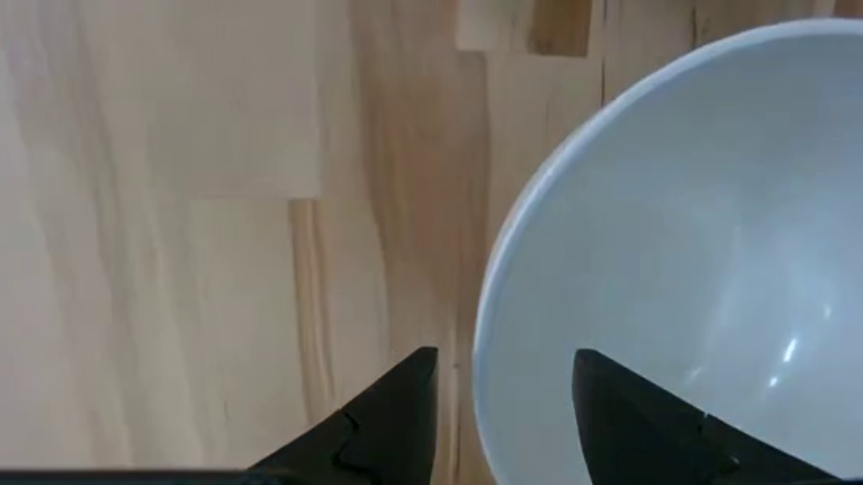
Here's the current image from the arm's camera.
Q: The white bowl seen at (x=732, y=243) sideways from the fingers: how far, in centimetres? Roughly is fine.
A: right 8
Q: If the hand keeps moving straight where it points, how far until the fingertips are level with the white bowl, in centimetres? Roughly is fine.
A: 7
